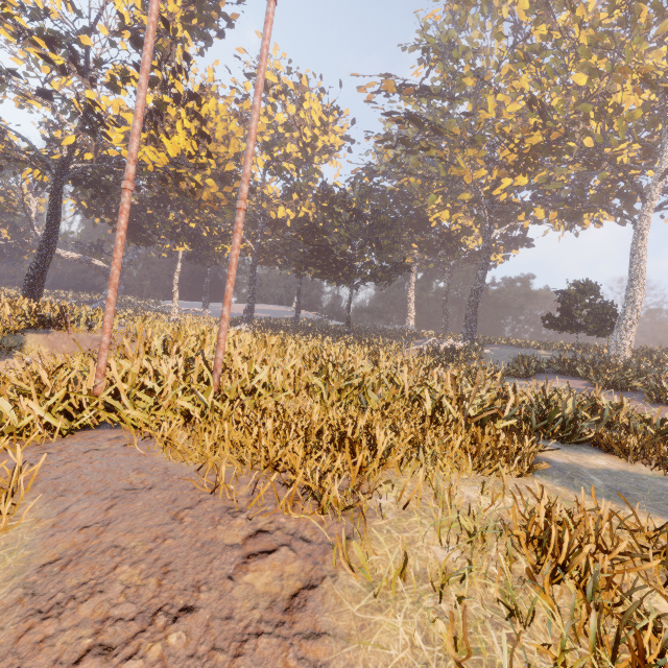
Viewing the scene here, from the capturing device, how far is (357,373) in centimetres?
924

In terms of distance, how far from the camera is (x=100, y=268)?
55.4 m

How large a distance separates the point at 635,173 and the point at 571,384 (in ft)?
82.8

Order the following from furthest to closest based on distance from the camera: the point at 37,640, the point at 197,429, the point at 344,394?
the point at 344,394 > the point at 197,429 > the point at 37,640

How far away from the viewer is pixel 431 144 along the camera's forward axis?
30.3m

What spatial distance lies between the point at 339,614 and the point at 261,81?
26.1 ft

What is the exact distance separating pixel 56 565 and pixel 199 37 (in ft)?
129

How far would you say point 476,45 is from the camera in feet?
104

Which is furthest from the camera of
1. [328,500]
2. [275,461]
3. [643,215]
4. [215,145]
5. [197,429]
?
[215,145]

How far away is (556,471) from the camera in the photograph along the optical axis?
5223mm

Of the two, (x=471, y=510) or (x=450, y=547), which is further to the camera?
(x=471, y=510)

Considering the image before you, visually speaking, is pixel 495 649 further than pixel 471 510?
No

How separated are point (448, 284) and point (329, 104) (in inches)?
1291

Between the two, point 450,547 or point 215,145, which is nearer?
point 450,547

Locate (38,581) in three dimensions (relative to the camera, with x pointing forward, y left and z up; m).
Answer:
(2.50, 2.22, -1.86)

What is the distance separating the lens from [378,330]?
171 ft

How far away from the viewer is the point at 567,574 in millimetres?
2730

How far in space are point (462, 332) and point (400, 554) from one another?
3507 centimetres

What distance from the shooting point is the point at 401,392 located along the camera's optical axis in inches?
326

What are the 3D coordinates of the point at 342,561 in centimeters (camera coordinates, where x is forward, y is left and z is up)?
(261, -7, -177)

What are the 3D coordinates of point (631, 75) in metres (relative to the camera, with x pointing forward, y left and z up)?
(20.80, -18.55, 16.09)

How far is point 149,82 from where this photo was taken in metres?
20.3

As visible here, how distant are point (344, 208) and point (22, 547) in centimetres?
4130
